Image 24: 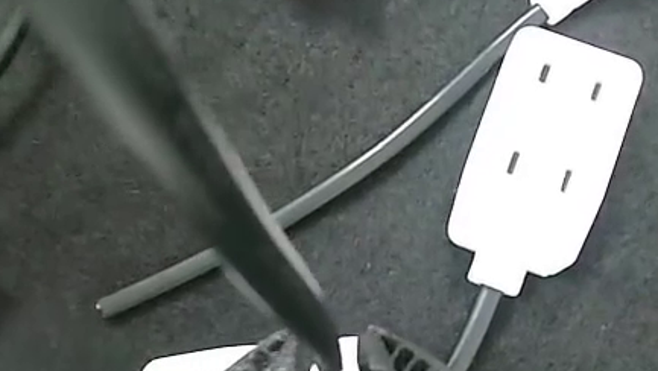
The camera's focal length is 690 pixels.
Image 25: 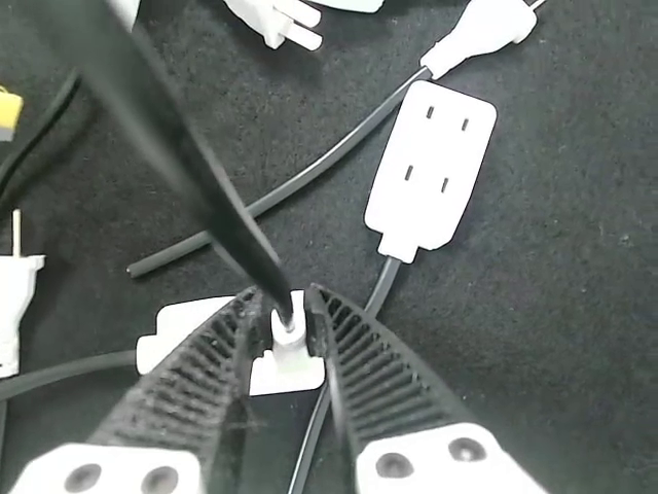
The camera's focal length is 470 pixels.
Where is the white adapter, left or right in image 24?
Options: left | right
right

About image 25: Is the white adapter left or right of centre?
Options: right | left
right

